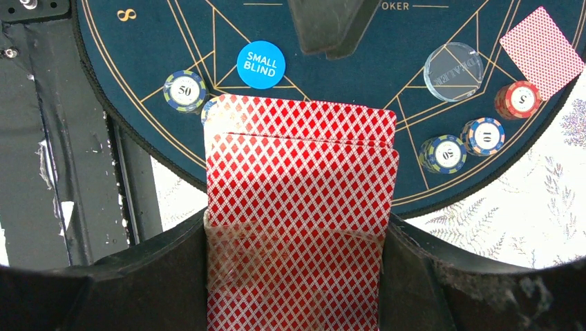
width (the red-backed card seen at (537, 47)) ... 8.8 cm.
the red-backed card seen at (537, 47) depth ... 33.3 cm.
